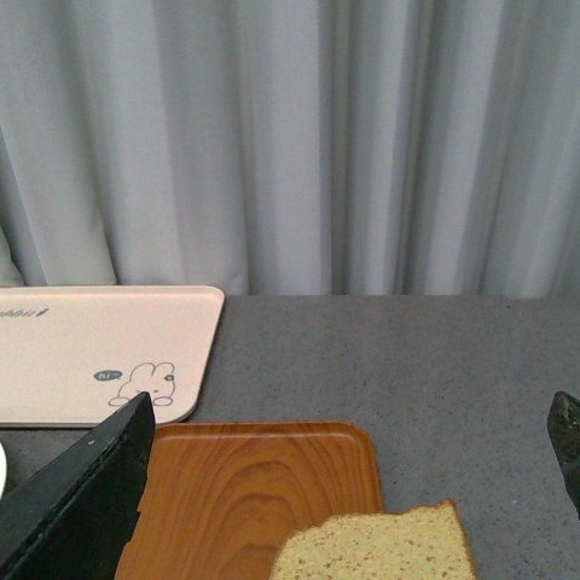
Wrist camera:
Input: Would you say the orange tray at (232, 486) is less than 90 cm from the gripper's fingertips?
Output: Yes.
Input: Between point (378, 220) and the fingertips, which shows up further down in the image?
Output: The fingertips.
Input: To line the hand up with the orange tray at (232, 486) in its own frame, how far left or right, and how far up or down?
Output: 6.9 cm left / 28.4 cm down.
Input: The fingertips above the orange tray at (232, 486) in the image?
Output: Yes.
